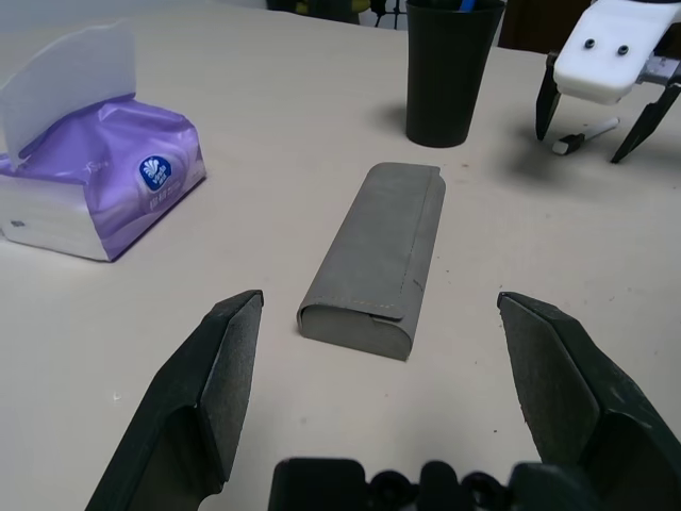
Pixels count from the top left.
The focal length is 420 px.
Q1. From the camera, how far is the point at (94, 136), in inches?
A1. ~10.5 in.

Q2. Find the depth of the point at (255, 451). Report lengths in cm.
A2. ~17.1 cm.

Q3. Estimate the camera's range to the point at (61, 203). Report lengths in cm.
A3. ~24.5 cm.

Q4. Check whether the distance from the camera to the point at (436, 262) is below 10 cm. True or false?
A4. False.

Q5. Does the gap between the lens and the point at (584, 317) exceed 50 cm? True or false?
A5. False.

